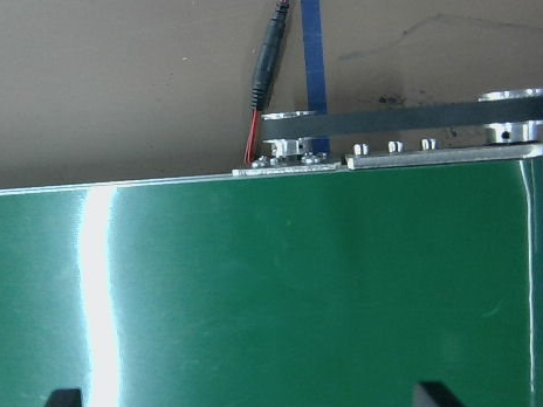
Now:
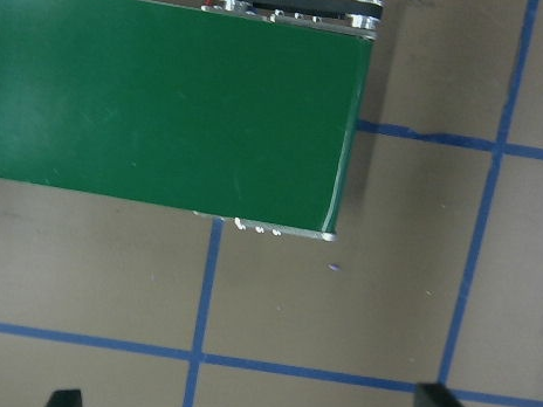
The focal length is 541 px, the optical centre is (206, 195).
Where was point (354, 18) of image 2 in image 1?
[496, 128]
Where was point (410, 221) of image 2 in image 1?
out of view
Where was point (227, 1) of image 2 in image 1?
[276, 144]
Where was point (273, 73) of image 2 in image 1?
[374, 249]
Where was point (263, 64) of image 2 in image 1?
[355, 239]
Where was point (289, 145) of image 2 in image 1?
[433, 360]
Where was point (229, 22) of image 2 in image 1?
[282, 186]
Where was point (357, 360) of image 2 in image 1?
out of view
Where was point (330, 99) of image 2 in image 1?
[489, 273]
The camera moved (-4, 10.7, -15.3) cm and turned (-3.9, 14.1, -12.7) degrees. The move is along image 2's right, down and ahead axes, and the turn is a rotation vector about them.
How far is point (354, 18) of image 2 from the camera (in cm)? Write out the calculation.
Match in image 1: (496, 128)
Lens distortion: small
Corrected for the turn = (496, 128) rotated by (3.9, -14.1, 12.7) degrees = (355, 145)
Parallax in y = 145 − 18 = 127 px
Pixels from centre = 145 − 195 = -50 px
Depth = (focal length × move down − pixels from centre × move ahead) ÷ parallax = (541 × 10.7 − (-50) × (-15.3)) ÷ 127 = (5788.7 − 765) ÷ 127 = 5023.7 ÷ 127 = 39.6 cm
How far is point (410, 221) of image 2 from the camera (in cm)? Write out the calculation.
Match in image 1: out of view, so can't triangulate
Estimated depth ≈ 49.1 cm
